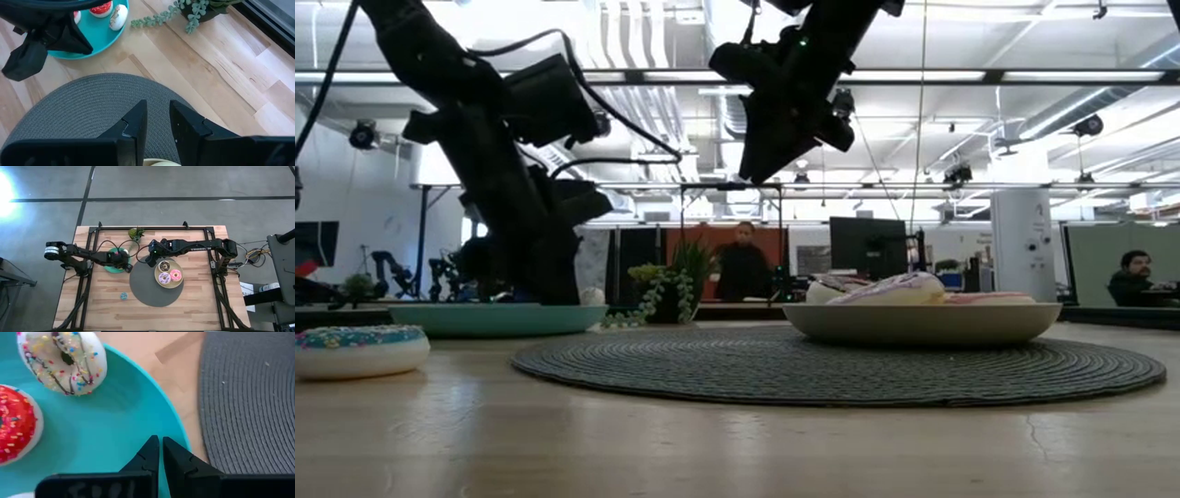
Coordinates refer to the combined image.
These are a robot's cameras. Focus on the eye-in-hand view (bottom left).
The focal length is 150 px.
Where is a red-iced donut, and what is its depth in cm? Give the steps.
Position in the image: (16, 424)
Endpoints: (22, 391), (22, 457)
Size in pixels = 457 - 391 = 66 px
Actual size ≈ 3.9 cm
Distance from the camera = focal length · actual size / size in pixels = 150 · 3.9 / 66 = 8.9 cm
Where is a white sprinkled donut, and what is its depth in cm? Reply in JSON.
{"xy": [64, 360], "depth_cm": 8.8}
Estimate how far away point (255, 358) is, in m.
0.152
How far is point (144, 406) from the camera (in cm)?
11.1
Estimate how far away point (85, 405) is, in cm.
10.9
